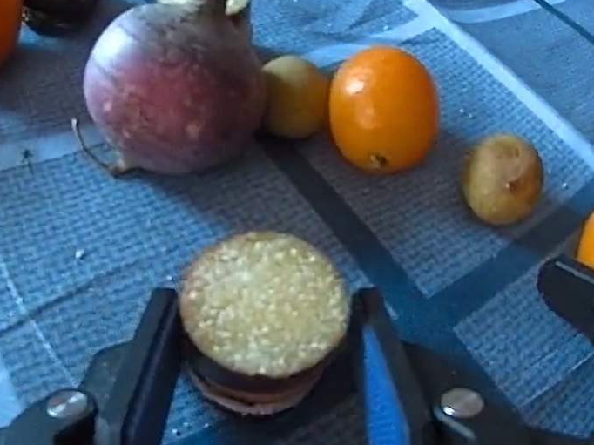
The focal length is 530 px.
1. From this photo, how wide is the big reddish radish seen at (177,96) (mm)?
49mm
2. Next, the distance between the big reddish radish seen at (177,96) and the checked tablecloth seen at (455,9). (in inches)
6.7in
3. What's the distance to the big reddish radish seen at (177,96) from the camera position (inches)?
5.1in
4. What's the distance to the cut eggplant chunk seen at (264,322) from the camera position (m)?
0.100m
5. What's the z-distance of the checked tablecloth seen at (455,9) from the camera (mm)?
241mm
